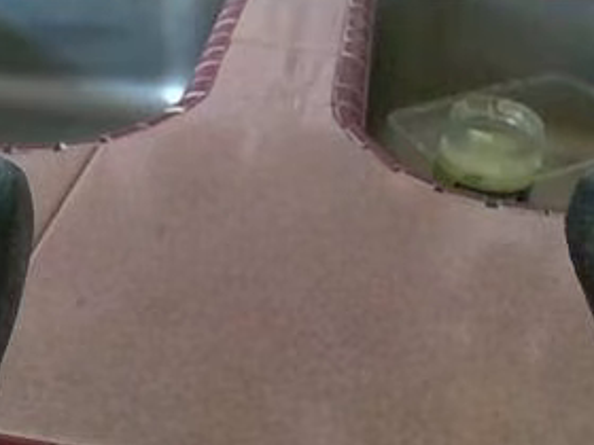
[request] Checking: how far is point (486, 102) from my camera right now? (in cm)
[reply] 46.2
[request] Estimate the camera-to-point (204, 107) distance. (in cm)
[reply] 40.4
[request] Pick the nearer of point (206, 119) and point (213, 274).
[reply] point (213, 274)
